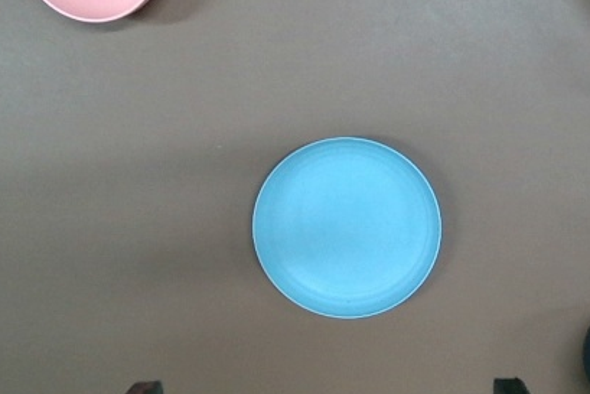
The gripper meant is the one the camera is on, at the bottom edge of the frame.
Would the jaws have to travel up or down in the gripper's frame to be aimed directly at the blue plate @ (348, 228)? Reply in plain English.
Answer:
It's down in the gripper's frame.
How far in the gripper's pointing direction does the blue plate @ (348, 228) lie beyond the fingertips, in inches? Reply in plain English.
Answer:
17.5 inches from the fingertips.
